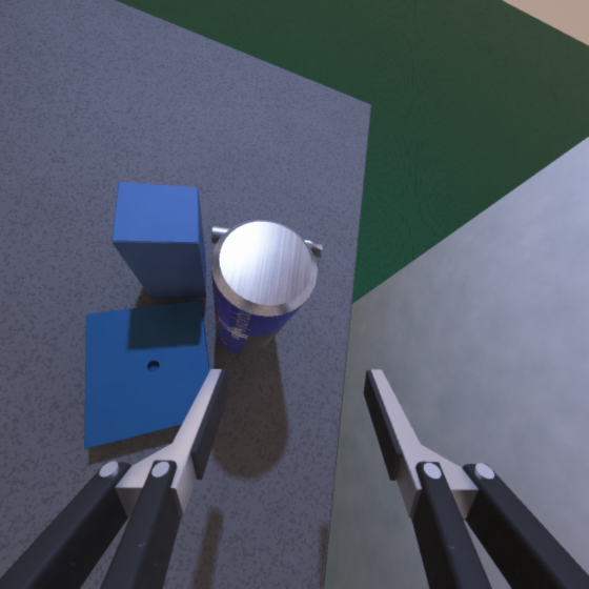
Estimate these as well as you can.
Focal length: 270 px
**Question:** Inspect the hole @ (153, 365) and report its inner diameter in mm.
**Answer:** About 8 millimetres.

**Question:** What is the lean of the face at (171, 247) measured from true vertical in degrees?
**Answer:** About 2 deg.

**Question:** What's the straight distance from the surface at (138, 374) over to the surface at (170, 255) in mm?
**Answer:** About 98 millimetres.

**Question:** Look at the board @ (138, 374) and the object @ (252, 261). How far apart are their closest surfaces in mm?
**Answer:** About 9 millimetres.

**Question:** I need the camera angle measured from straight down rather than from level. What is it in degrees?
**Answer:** About 25 deg.

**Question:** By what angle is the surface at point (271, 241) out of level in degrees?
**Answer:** About 0 deg.

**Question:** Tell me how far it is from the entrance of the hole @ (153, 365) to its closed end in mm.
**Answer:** About 6 millimetres.

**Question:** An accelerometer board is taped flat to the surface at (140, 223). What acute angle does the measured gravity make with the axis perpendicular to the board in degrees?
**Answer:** About 0 deg.

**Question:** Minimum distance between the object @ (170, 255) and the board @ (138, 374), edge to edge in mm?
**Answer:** About 9 millimetres.

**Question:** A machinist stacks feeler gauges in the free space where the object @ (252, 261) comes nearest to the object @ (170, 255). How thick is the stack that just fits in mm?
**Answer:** About 19 millimetres.

